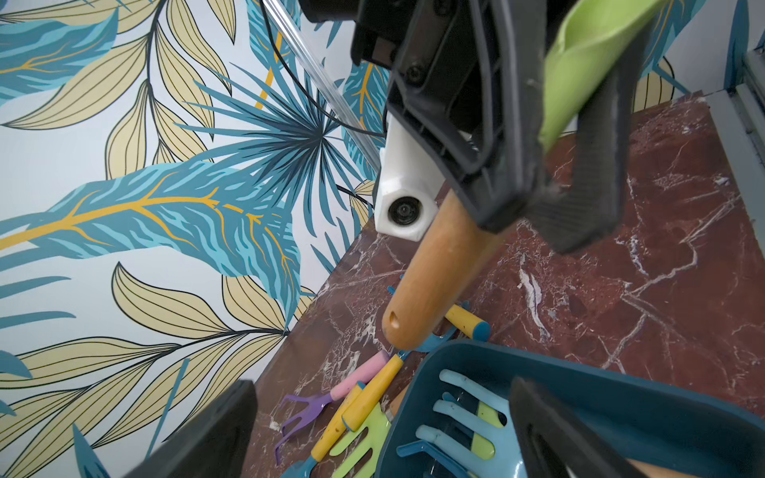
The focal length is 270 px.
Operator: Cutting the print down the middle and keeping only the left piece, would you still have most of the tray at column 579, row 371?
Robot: no
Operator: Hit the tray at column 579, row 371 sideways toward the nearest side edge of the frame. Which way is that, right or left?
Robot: right
